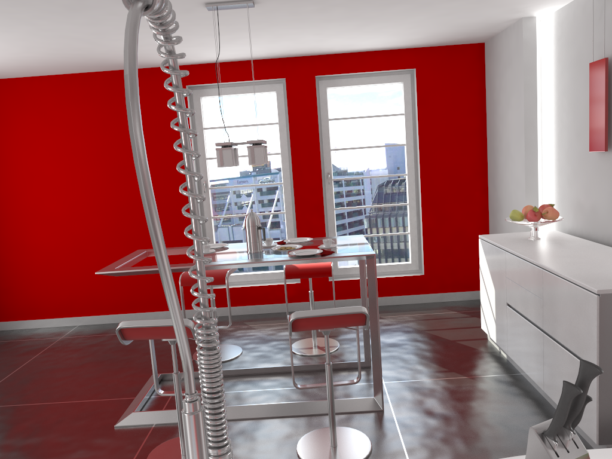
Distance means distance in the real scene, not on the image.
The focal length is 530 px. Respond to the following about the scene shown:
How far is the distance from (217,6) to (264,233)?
147cm

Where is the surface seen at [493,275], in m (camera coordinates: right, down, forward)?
(1.42, 0.35, 3.99)

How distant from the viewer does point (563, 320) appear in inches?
114

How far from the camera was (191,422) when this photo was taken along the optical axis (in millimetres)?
636

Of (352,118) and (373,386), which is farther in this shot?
(352,118)

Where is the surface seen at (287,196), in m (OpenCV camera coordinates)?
(-0.19, -0.34, 5.57)

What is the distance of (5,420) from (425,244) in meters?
3.96

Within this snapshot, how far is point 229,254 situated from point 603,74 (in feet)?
8.90

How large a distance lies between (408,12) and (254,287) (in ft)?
10.1

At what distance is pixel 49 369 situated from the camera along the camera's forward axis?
4424 millimetres

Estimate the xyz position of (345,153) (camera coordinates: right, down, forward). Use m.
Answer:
(0.41, -0.79, 5.52)

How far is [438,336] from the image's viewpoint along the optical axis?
15.0 feet

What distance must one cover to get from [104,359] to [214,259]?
74.8 inches

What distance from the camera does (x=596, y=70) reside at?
3.53 m

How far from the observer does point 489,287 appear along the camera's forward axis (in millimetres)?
4124

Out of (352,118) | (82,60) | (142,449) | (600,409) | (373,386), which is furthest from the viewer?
(352,118)

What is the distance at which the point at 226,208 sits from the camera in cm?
561

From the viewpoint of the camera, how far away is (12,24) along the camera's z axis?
3.48m

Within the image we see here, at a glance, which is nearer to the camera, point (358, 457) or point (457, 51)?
point (358, 457)

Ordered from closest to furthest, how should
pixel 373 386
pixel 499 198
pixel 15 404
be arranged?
1. pixel 373 386
2. pixel 15 404
3. pixel 499 198

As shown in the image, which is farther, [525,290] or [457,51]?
[457,51]

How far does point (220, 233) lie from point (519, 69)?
3.26 meters

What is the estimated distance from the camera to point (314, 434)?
3.06 metres
